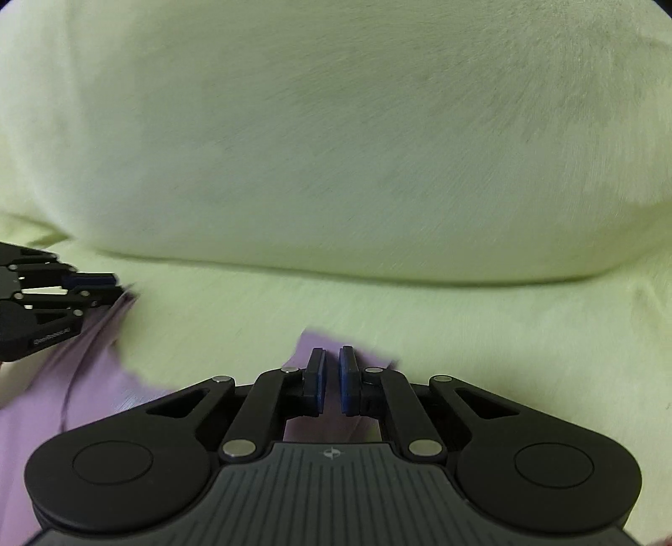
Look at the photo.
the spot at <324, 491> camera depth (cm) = 4.5
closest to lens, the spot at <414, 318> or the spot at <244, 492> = spot at <244, 492>
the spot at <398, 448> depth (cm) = 5.9
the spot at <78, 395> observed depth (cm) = 19.2
